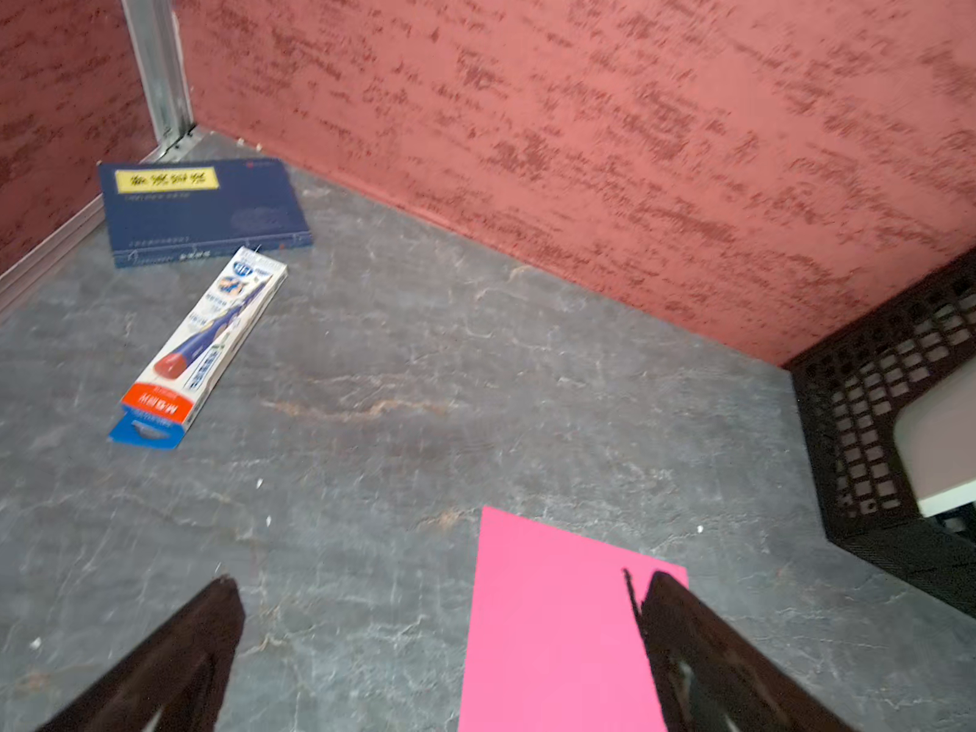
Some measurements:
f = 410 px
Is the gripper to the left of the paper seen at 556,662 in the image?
Yes
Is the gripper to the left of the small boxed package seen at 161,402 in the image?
No
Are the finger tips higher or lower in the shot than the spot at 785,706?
Higher
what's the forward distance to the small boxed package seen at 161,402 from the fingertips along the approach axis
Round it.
21 cm
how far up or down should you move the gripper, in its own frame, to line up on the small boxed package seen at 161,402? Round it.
8 cm down
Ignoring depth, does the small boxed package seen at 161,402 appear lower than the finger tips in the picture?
No
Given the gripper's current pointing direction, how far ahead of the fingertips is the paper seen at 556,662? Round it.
12 cm
